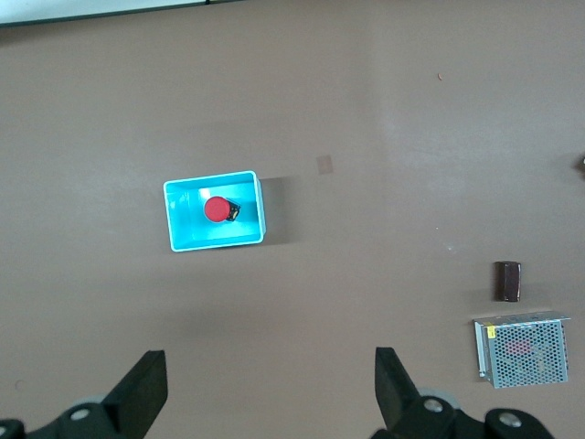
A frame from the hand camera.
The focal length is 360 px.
Distance of the point at 199,382 from camera < 25 centimetres? (yes/no) No.
Estimate how far from the lens the point at 104,214 is. Report lengths in cm. 61.7 centimetres.
what depth is the point at 431,104 at
Report lengths in cm. 56.4 centimetres.
If I'm looking through this camera, how far away is the point at 463,426, in cm? 10.1 centimetres.
What's the camera depth reading for the point at 55,282, in cm? 63.1 centimetres.
Please determine how far apart the point at 431,104 and the point at 473,401 are. Report lengths in cm. 49.0 centimetres.
Find the real distance, not the image one, between the point at 509,88 and the point at 104,214. Report lengths in cm. 70.2 centimetres.
Estimate the distance that separates the point at 463,426 and the point at 55,282. Report lengths in cm. 71.6 centimetres.
